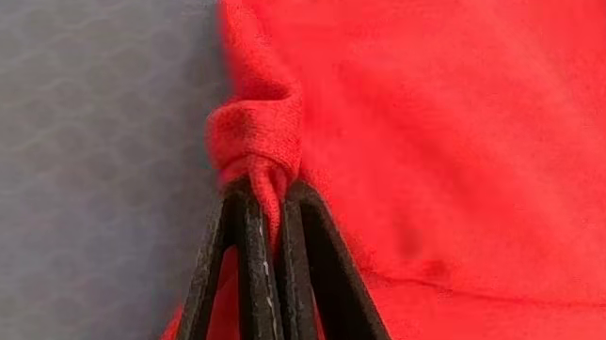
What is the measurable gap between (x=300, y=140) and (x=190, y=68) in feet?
0.093

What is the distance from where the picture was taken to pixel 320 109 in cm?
12.8

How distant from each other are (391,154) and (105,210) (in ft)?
0.197

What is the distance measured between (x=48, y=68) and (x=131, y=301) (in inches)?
2.01

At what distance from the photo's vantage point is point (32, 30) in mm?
120

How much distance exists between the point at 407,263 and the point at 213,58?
59mm

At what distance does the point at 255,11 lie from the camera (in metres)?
0.125

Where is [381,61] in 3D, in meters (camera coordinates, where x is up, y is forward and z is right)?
(0.022, 0.131, 0.015)

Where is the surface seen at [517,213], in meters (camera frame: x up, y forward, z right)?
(-0.009, 0.134, 0.043)

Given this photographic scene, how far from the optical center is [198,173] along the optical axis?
0.129 m

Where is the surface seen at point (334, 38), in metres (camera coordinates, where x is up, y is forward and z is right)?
(0.027, 0.130, 0.006)

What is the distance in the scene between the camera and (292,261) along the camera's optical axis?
0.101 m

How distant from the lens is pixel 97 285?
122 millimetres

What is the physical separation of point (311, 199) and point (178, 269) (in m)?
0.034

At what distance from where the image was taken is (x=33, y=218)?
11.7 centimetres

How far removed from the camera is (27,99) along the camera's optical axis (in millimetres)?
118

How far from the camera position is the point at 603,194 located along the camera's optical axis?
0.142m

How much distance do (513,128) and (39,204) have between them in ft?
0.326
